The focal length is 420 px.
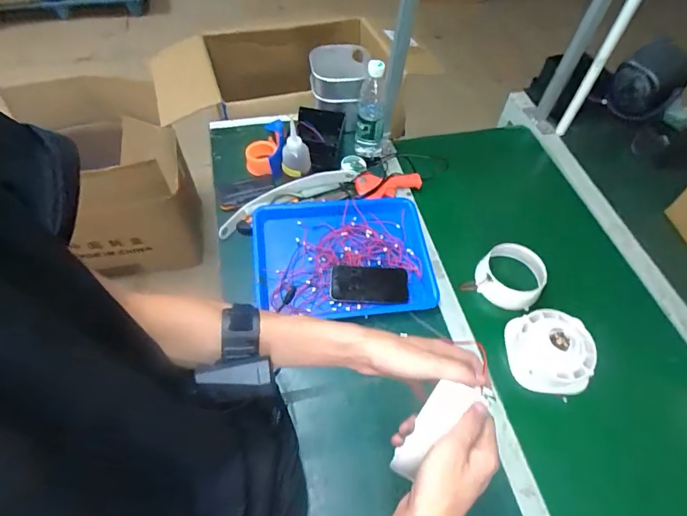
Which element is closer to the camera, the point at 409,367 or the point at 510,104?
the point at 409,367

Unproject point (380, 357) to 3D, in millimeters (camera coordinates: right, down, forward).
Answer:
(36, 97, 407)

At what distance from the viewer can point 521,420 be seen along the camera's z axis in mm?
1075

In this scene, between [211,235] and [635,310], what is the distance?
166.7 cm

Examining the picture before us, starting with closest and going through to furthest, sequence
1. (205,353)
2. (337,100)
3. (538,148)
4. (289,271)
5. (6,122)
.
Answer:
(6,122), (205,353), (289,271), (337,100), (538,148)

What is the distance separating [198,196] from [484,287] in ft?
4.765

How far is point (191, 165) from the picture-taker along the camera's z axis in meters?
1.777

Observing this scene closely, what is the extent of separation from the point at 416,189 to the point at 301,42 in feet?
2.151

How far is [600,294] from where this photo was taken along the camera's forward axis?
36.89 inches

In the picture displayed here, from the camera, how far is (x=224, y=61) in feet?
4.081

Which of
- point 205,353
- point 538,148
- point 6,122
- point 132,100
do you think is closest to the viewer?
point 6,122

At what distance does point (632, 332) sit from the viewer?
898 mm

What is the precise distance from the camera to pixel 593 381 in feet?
3.182

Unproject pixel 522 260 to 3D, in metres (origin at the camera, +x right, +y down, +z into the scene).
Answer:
(0.352, 0.006, 0.823)

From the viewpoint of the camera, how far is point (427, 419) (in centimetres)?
39.4

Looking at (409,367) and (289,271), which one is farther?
(289,271)

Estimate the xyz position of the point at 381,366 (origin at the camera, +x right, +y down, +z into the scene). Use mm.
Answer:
(38, 106, 410)

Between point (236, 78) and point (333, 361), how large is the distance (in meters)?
1.086

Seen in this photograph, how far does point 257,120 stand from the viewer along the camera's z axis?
103.8cm

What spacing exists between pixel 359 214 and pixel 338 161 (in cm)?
15.6

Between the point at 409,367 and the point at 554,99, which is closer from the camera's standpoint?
the point at 409,367

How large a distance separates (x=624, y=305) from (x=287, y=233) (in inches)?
29.08

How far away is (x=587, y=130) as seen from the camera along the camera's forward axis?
104.2 cm
